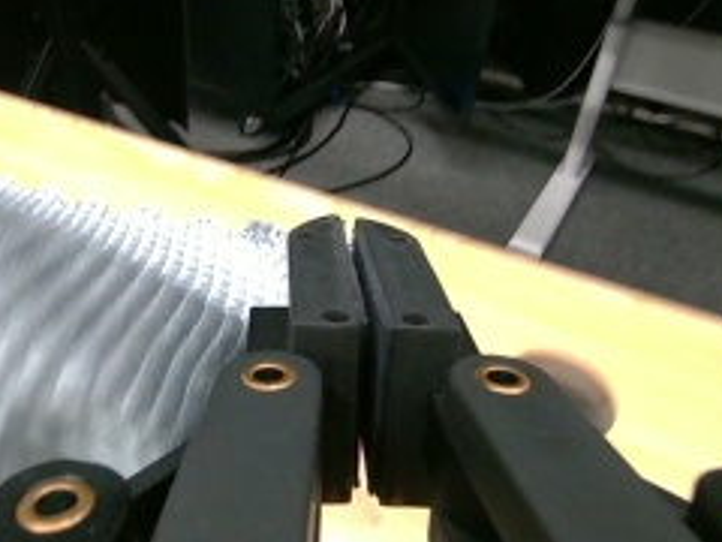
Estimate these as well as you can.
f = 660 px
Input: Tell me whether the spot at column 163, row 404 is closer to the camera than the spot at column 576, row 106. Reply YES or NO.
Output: YES
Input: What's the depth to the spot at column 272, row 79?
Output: 4.9 feet
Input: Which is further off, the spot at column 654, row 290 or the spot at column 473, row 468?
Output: the spot at column 654, row 290
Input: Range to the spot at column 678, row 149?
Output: 5.7 feet
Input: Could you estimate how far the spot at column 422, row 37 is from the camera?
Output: 5.6 feet
